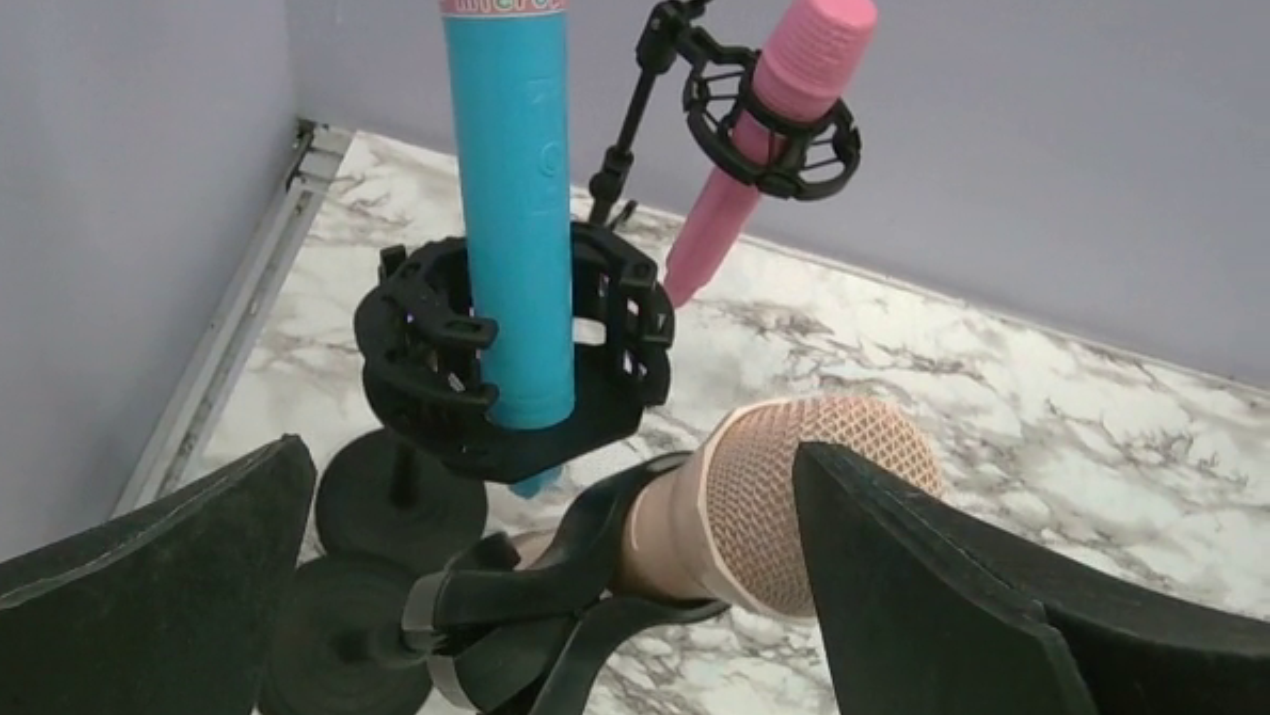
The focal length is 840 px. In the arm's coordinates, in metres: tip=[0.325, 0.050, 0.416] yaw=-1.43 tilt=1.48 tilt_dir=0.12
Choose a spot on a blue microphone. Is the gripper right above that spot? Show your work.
Blue microphone: at (506, 159)
Going straight down, the gripper lands at: (478, 643)
Gap right in the image ≈ -0.010 m, ignoring height (the point only appears right of the landing spot because of the viewpoint)
Gap up in the image ≈ 0.114 m
Image right, in the arm's axes = (cos(yaw), sin(yaw)) = (cos(-1.43), sin(-1.43)) = (0.140, -0.990)
Image up, in the arm's axes = (-sin(yaw), cos(yaw)) = (0.990, 0.140)
Move = gap right × image right + gap up × image up = -0.010 × (0.140, -0.990) + 0.114 × (0.990, 0.140) = (0.111, 0.026) m
Goal = tip + move = (0.325, 0.050) + (0.111, 0.026) = (0.436, 0.076) m
Length of the move = √(0.111² + 0.026²) = 0.114 m
Lined up (within 0.02 m)? 0.114 ≥ 0.02, so no
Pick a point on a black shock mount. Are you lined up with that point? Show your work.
Black shock mount: at (430, 376)
Going straight down, the gripper lands at: (478, 643)
Gap right in the image ≈ -0.024 m
Gap up in the image ≈ 0.068 m
Image right, in the arm's axes = (cos(yaw), sin(yaw)) = (cos(-1.43), sin(-1.43)) = (0.140, -0.990)
Image up, in the arm's axes = (-sin(yaw), cos(yaw)) = (0.990, 0.140)
Move = gap right × image right + gap up × image up = -0.024 × (0.140, -0.990) + 0.068 × (0.990, 0.140) = (0.064, 0.033) m
Goal = tip + move = (0.325, 0.050) + (0.064, 0.033) = (0.389, 0.083) m
Length of the move = √(0.064² + 0.033²) = 0.072 m
Lined up (within 0.02 m)? 0.072 ≥ 0.02, so no
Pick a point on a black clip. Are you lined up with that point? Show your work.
Black clip: at (543, 598)
Going straight down, the gripper lands at: (478, 643)
Gap right in the image ≈ 0.017 m
Gap up in the image ≈ 0.010 m
Image right, in the arm's axes = (cos(yaw), sin(yaw)) = (cos(-1.43), sin(-1.43)) = (0.140, -0.990)
Image up, in the arm's axes = (-sin(yaw), cos(yaw)) = (0.990, 0.140)
Move = gap right × image right + gap up × image up = 0.017 × (0.140, -0.990) + 0.010 × (0.990, 0.140) = (0.012, -0.015) m
Goal = tip + move = (0.325, 0.050) + (0.012, -0.015) = (0.337, 0.035) m
Length of the move = √(0.012² + (-0.015)²) = 0.019 m
Lined up (within 0.02 m)? 0.019 < 0.02, so yes
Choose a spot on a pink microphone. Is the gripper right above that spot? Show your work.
Pink microphone: at (814, 45)
Going straight down, the gripper lands at: (478, 643)
Gap right in the image ≈ 0.129 m
Gap up in the image ≈ 0.266 m
Image right, in the arm's axes = (cos(yaw), sin(yaw)) = (cos(-1.43), sin(-1.43)) = (0.140, -0.990)
Image up, in the arm's axes = (-sin(yaw), cos(yaw)) = (0.990, 0.140)
Move = gap right × image right + gap up × image up = 0.129 × (0.140, -0.990) + 0.266 × (0.990, 0.140) = (0.281, -0.090) m
Goal = tip + move = (0.325, 0.050) + (0.281, -0.090) = (0.606, -0.040) m
Length of the move = √(0.281² + (-0.090)²) = 0.295 m
Lined up (within 0.02 m)? 0.295 ≥ 0.02, so no
